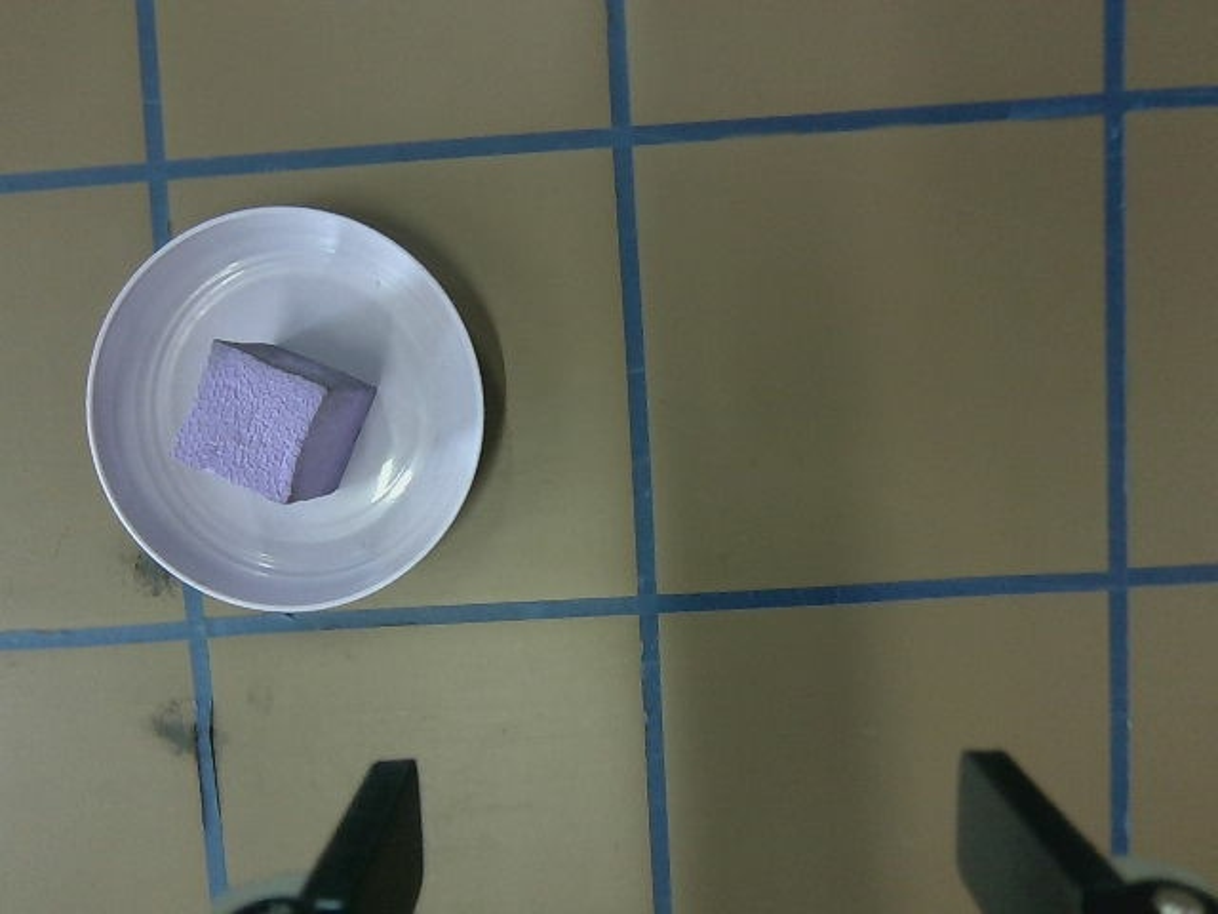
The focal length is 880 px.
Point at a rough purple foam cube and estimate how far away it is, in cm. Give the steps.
Location: (273, 427)
Edge pixels: (199, 393), (351, 453)
Span in the image = sqrt((351 - 199)^2 + (453 - 393)^2) = 163 px
Physical span: about 7.8 cm
Depth = focal length * physical span / span in the image = 880 * 7.8 / 163 = 42.1 cm
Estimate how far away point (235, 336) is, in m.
0.448
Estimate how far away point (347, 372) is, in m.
0.448
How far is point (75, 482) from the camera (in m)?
0.461
